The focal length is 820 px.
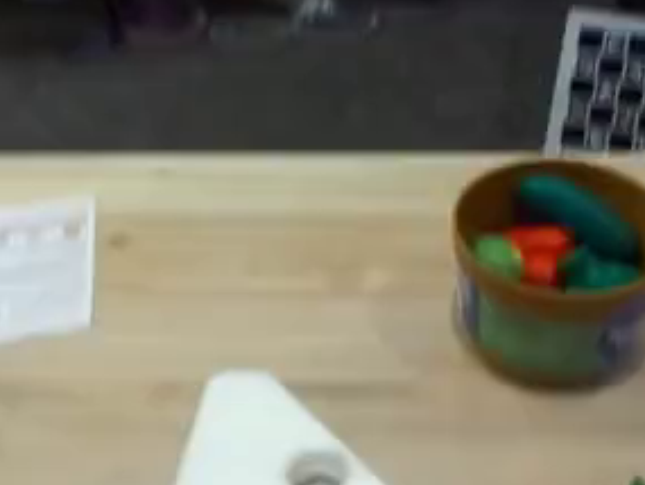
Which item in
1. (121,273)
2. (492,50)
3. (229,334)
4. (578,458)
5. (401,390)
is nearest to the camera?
(578,458)

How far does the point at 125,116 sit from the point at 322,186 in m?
2.07

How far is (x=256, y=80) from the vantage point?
2783 millimetres

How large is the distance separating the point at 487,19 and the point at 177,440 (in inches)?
109.14

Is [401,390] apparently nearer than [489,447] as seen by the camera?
No

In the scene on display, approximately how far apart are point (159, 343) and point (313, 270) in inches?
4.87

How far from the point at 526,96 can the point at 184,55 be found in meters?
1.20

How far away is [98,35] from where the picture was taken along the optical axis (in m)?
3.13

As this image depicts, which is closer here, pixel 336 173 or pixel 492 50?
pixel 336 173

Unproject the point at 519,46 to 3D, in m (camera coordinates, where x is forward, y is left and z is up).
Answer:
(2.839, -0.691, 0.687)

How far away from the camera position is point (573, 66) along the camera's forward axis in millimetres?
1697

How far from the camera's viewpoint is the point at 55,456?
0.52 meters

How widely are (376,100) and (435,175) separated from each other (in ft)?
6.39

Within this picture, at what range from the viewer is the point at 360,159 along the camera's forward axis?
74.2 cm

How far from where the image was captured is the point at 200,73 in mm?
2855

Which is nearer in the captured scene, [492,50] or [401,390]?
[401,390]

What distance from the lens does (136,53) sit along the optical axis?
3007mm

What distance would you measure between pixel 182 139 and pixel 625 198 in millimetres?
2124

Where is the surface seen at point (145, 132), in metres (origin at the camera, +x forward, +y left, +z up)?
(2.584, 0.525, 0.331)

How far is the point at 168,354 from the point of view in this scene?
0.58 metres

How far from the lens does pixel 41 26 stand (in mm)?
3122

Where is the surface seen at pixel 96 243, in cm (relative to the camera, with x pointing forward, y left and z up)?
(68.2, 17.7, -0.1)

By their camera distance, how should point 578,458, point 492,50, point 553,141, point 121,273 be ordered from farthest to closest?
point 492,50
point 553,141
point 121,273
point 578,458
